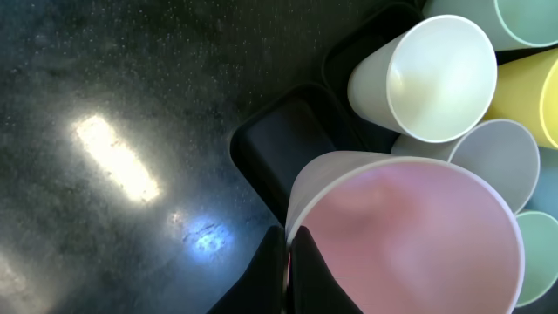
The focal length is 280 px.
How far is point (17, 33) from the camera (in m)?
0.20
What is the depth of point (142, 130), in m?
0.23
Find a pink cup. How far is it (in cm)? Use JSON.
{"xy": [411, 223], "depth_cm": 13.7}
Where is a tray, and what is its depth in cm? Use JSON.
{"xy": [299, 129], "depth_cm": 24.8}
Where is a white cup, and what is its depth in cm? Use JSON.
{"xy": [421, 88], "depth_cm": 20.0}
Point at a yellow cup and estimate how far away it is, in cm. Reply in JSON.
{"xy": [524, 104], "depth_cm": 19.5}
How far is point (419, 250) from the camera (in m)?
0.13
